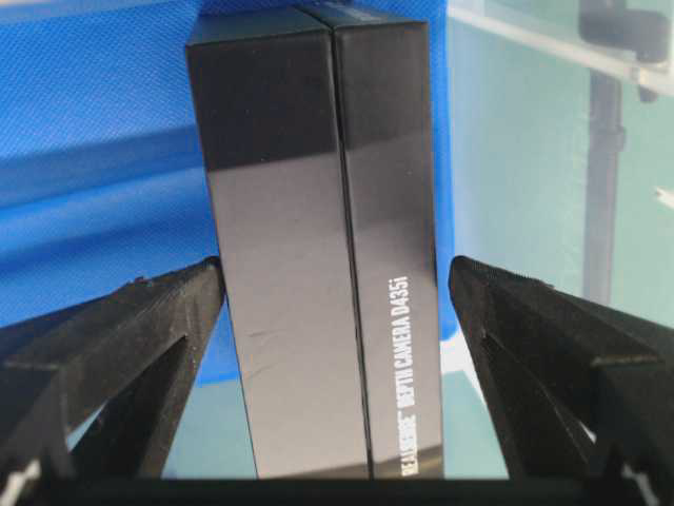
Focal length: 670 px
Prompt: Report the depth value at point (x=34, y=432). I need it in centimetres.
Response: ~9.0 centimeters

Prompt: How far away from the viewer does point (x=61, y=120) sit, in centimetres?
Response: ~21.1 centimeters

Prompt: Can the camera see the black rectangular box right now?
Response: Yes

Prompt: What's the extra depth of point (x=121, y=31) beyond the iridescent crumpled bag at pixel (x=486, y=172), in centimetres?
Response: No iridescent crumpled bag visible

